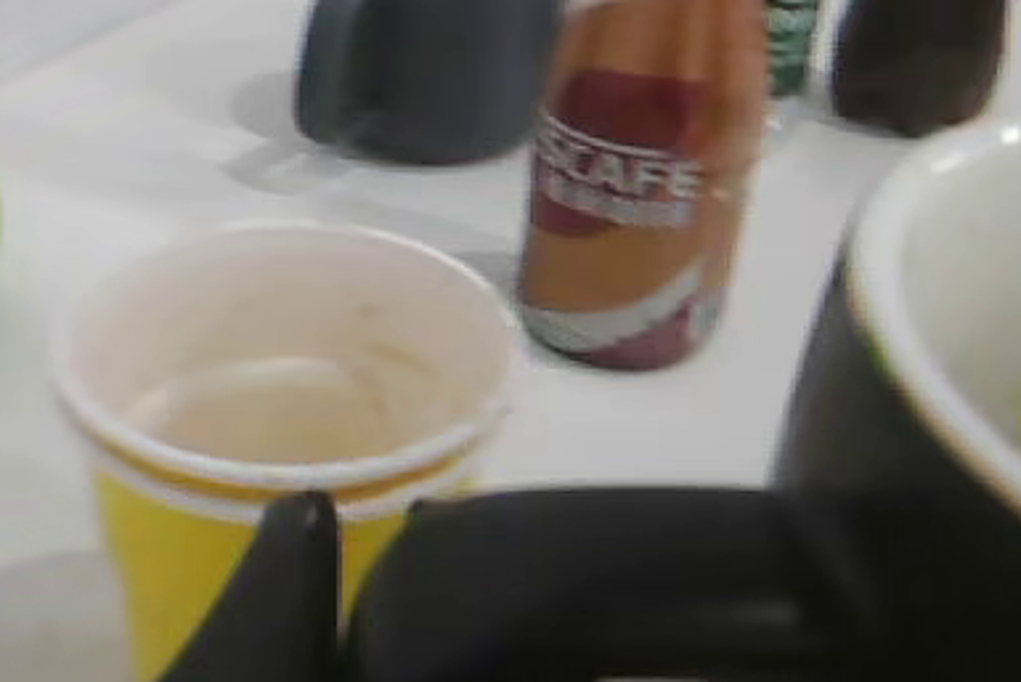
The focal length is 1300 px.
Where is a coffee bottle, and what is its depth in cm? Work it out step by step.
Position in the image: (648, 104)
Edge pixels: (568, 20), (767, 64)
Size in pixels = √((767 - 568)² + (64 - 20)²) = 204 px
True size ≈ 4.8 cm
Depth = focal length · true size / size in pixels = 1300 · 4.8 / 204 = 30.6 cm
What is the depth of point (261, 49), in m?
0.547
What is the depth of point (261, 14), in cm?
58.3
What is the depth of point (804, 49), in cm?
44.5
